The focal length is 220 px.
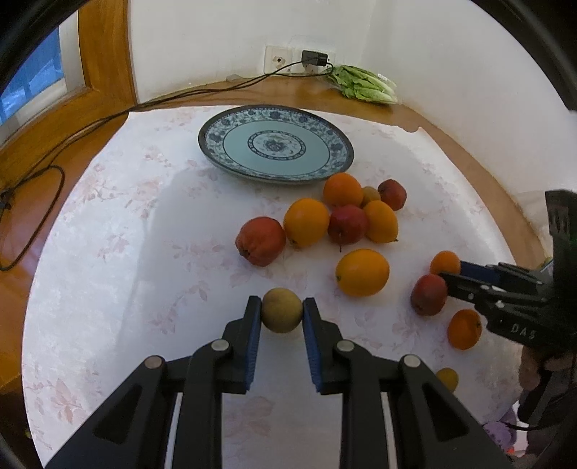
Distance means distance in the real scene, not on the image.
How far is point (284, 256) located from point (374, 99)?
52.6 cm

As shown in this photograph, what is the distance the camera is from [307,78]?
0.49 metres

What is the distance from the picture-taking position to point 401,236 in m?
0.19

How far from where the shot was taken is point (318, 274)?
0.522 ft

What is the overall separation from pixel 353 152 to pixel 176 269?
21.5 cm

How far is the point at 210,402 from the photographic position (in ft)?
0.17

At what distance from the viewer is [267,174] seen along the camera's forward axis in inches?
8.03

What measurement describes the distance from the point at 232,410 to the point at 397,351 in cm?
11.9

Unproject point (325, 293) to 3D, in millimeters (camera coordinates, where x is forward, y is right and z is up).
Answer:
(152, 32, -32)

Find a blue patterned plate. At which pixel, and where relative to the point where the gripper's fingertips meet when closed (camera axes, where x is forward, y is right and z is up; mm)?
(276, 146), offset (104, -4, 149)

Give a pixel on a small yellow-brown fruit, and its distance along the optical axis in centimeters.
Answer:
(282, 318), 11.0 centimeters

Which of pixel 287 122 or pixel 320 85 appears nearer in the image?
pixel 287 122

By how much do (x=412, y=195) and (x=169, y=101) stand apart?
0.45 metres

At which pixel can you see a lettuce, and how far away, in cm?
(364, 87), 42.3 cm

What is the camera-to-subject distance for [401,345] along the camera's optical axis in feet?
0.44

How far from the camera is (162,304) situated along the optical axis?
130mm

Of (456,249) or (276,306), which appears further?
(456,249)

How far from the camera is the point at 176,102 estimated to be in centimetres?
32.9

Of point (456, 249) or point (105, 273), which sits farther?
point (456, 249)

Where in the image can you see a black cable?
(108, 117)

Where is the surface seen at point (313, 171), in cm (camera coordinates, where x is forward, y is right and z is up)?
(21.6, 3.4, 7.7)
